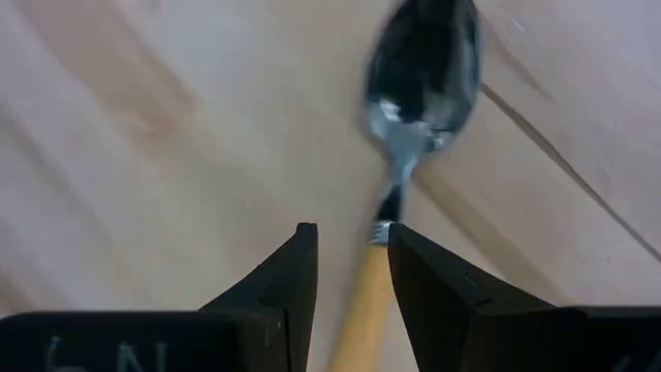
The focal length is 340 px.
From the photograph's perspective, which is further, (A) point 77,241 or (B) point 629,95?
(A) point 77,241

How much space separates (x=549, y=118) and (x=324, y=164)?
89 millimetres

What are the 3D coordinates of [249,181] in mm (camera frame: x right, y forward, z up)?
(-36, 155, 1)

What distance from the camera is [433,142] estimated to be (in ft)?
0.421

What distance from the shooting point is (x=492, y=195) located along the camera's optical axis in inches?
5.20

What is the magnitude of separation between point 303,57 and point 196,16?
2.24 inches

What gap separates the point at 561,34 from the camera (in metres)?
0.123

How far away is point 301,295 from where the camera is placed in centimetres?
6.6

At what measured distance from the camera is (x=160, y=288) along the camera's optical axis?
0.171 meters

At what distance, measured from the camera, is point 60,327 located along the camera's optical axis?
33 mm

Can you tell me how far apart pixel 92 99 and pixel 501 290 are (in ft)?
0.659

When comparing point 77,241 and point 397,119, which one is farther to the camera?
point 77,241

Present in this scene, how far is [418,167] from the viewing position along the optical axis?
0.138m

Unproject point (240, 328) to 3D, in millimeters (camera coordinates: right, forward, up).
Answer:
(-9, 33, -15)

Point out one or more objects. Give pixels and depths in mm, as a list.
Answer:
- orange-handled spoon (418, 83): 125 mm

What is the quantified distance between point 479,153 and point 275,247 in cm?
9.7

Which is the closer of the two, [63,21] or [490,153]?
[490,153]

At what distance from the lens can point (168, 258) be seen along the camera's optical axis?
169 mm
